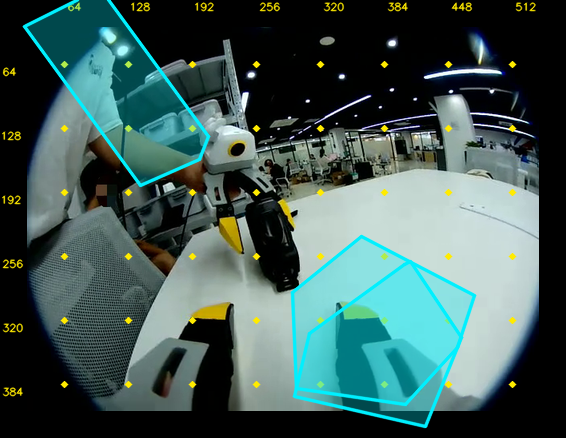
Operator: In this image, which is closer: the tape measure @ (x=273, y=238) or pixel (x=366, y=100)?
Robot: tape measure @ (x=273, y=238)
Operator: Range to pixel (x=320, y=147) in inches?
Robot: 204.2
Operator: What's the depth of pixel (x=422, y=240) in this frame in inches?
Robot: 6.7
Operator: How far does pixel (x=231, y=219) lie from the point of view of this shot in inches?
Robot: 8.4
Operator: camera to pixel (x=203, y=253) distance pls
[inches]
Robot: 12.6
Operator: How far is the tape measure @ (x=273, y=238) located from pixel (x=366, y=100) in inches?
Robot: 217.2
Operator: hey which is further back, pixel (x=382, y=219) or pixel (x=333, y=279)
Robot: pixel (x=382, y=219)
